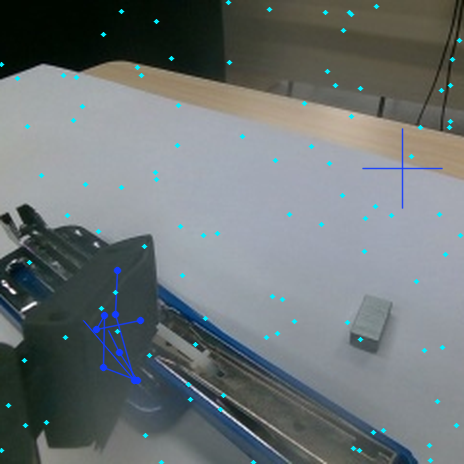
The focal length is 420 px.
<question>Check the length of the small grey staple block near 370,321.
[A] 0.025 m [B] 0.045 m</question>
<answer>A</answer>
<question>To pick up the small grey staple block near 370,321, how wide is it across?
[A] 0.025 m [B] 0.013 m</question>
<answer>B</answer>
